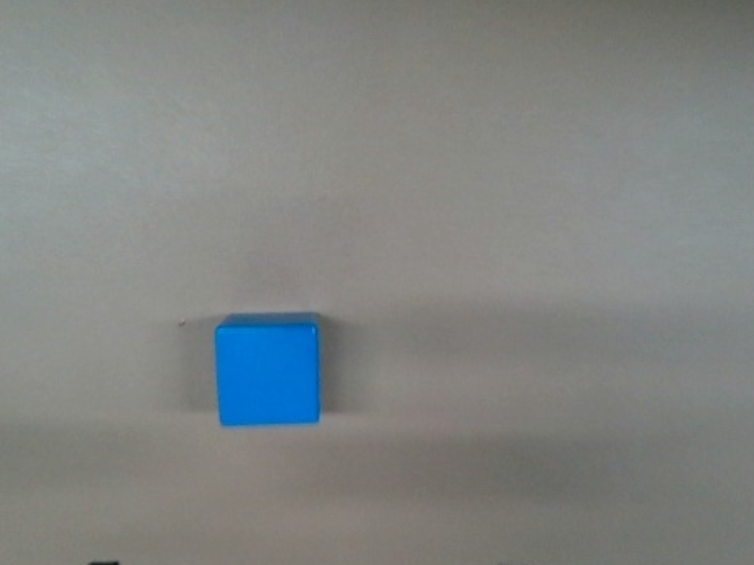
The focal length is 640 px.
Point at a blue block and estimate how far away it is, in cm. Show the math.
Location: (268, 349)
Edge pixels: (217, 370), (318, 368)
Span in pixels = √((318 - 217)² + (370 - 368)²) = 101 px
Physical span ≈ 4.8 cm
Distance = focal length · physical span / span in pixels = 640 · 4.8 / 101 = 30.4 cm
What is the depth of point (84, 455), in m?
0.359
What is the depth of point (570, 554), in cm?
39.3
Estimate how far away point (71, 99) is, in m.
0.322
